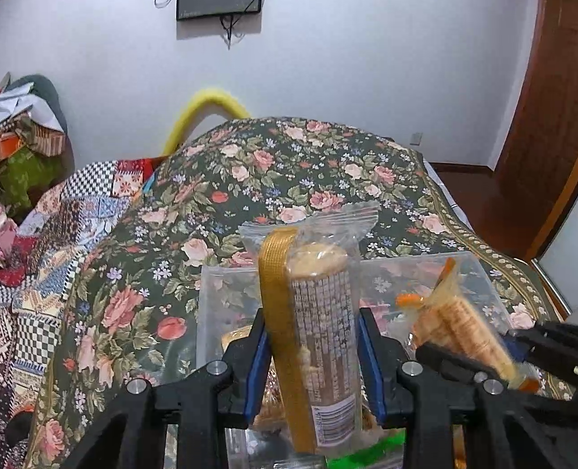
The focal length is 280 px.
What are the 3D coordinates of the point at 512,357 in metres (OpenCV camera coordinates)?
(0.132, 0.074, 0.112)

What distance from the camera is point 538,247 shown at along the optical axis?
2.960 feet

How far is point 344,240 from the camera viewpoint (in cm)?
10.3

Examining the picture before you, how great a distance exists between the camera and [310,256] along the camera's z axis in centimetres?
9.4

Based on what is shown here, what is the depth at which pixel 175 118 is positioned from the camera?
1.268 m

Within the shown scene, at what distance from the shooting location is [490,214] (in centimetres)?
144.7

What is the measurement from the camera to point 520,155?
143.1 centimetres

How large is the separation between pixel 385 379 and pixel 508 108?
2371 mm

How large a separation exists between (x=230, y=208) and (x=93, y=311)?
26.6 cm

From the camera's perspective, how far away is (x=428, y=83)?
134.7cm

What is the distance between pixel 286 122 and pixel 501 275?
1.866 feet

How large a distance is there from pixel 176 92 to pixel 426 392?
58.69 inches

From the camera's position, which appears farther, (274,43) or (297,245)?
(274,43)

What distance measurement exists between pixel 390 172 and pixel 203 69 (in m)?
1.104

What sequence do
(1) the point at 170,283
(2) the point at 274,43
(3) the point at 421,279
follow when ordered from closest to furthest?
(3) the point at 421,279
(1) the point at 170,283
(2) the point at 274,43

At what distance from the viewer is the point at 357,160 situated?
0.584 meters

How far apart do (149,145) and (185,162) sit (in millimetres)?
997

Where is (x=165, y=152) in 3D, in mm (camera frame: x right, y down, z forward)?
(-683, -451, 1357)

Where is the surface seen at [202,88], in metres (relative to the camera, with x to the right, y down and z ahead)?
(-0.451, -0.732, 1.202)

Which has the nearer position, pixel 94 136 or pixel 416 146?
pixel 94 136

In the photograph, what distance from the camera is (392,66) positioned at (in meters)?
1.263

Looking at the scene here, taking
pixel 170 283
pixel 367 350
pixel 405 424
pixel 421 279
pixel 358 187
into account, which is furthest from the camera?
pixel 358 187
